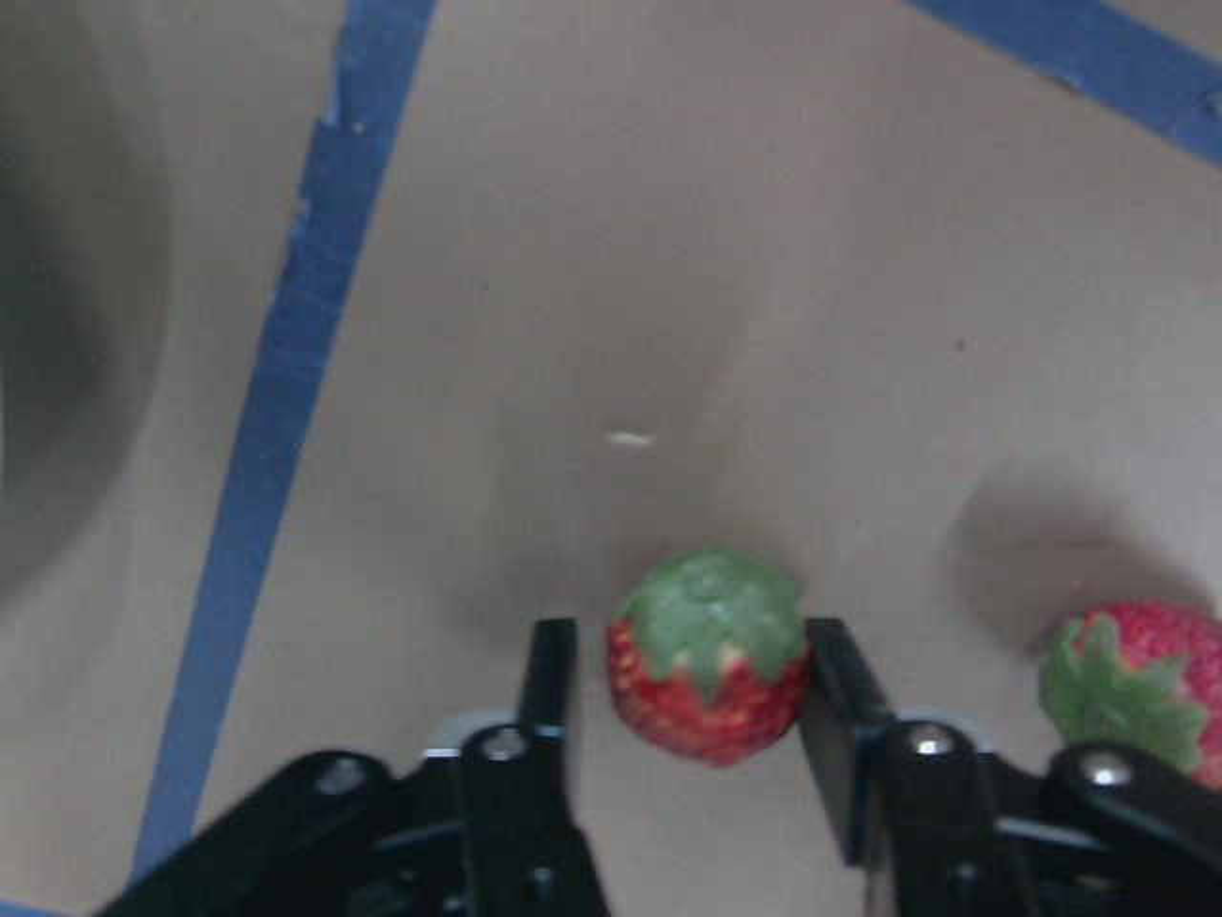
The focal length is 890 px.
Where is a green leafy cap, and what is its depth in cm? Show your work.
Position in the image: (711, 600)
Edges: (638, 645), (797, 597)
Size in the image = √((797 - 638)² + (645 - 597)²) = 166 px
Real size ≈ 2.5 cm
Distance = focal length × real size / size in the image = 890 × 2.5 / 166 = 13.4 cm
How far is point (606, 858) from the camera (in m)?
0.185
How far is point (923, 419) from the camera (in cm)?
13.5
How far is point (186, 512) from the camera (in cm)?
14.2
